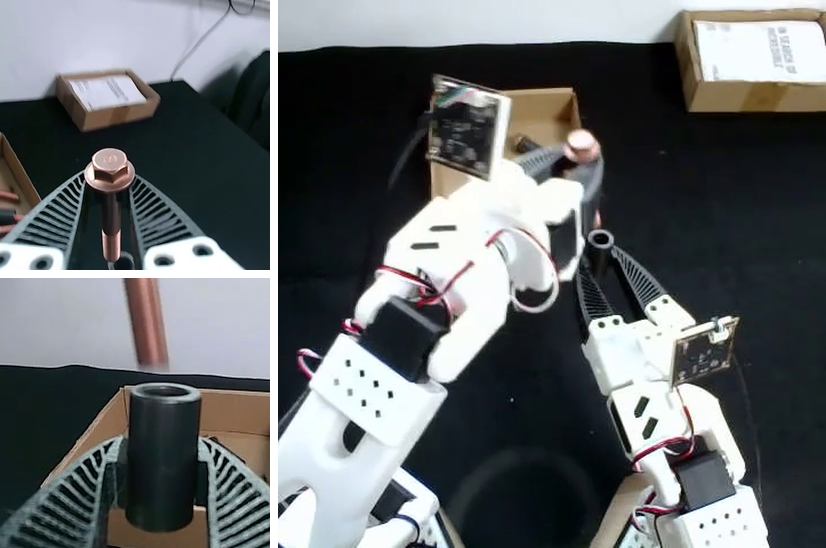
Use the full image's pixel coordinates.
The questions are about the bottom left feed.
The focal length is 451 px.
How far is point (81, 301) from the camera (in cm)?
53.5
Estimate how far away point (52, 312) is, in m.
0.553
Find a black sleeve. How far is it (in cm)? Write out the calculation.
Pixel: (161, 456)
Edge pixels: (155, 532), (161, 383)
Apparent span = sqrt((161 - 155)**2 + (532 - 383)**2) = 149 px
Physical span ~ 4.0 cm
Distance from the camera = focal length * physical span / apparent span = 451 * 4.0 / 149 = 12.1 cm
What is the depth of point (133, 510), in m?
0.121
